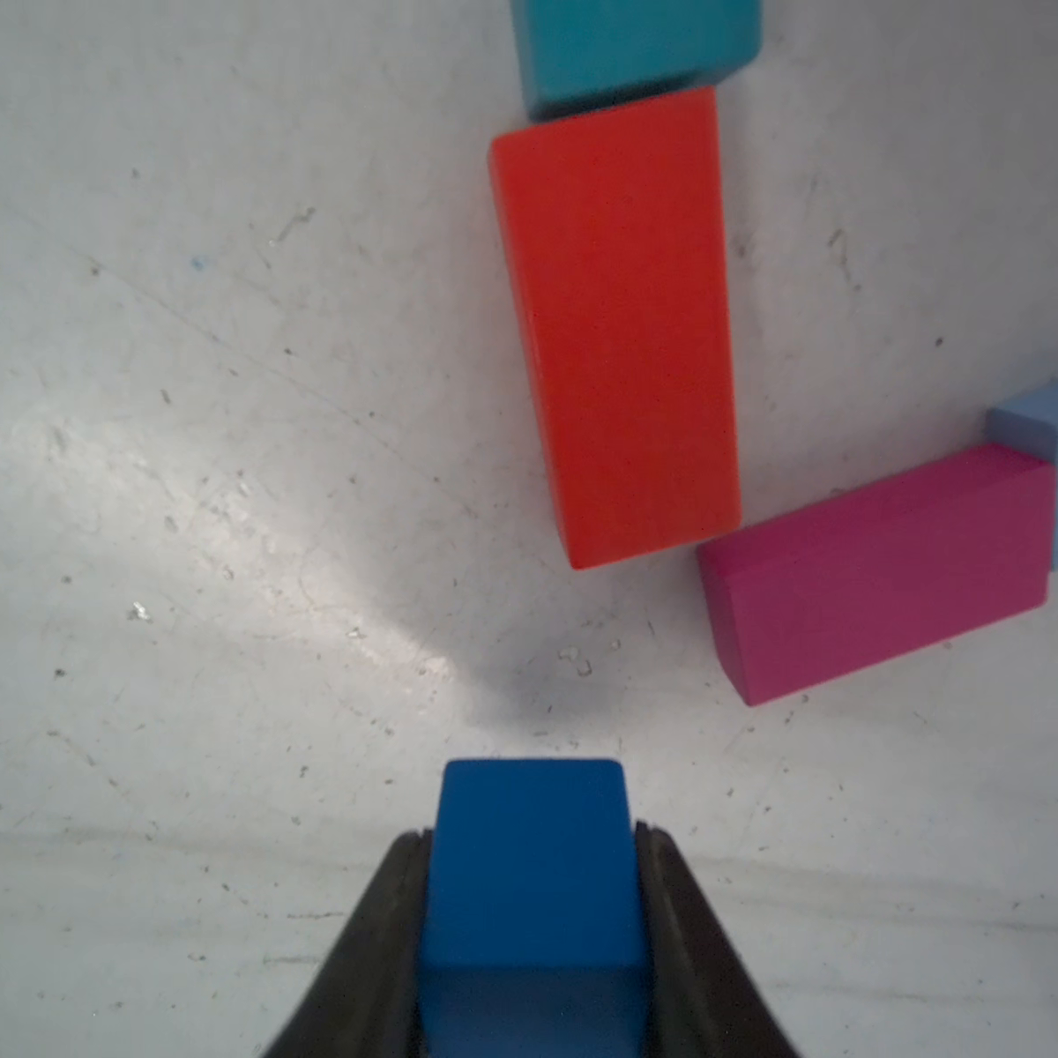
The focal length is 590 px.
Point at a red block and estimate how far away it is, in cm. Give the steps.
Location: (609, 207)
Edges: (526, 350), (727, 312)
Span in pixels = √((727 − 526)² + (350 − 312)²) = 205 px
Actual span ≈ 2.9 cm
Depth = focal length × actual span ÷ span in pixels = 590 × 2.9 ÷ 205 = 8.3 cm
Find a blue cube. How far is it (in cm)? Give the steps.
Location: (603, 53)
Edges: (519, 59), (750, 59)
Span in pixels = 750 − 519 = 231 px
Actual span ≈ 2.9 cm
Depth = focal length × actual span ÷ span in pixels = 590 × 2.9 ÷ 231 = 7.4 cm
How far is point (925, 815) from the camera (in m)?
0.153
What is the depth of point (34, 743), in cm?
11.4
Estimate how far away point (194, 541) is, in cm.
10.4
